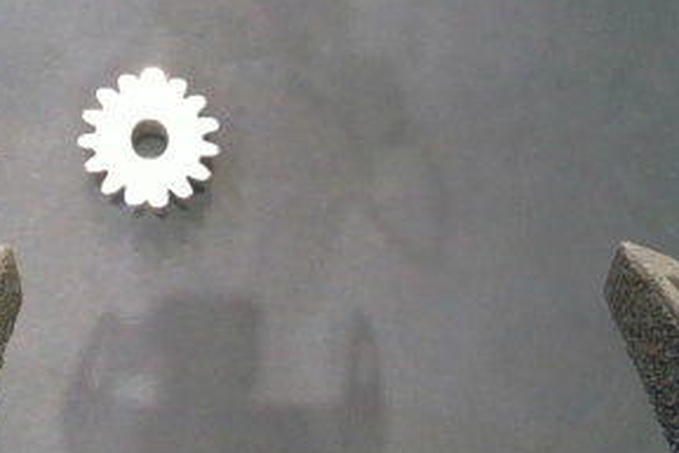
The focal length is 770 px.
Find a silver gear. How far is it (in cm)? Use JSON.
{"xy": [146, 106], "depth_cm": 28.5}
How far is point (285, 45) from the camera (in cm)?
31.5
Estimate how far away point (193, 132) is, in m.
0.29
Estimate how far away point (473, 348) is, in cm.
32.6
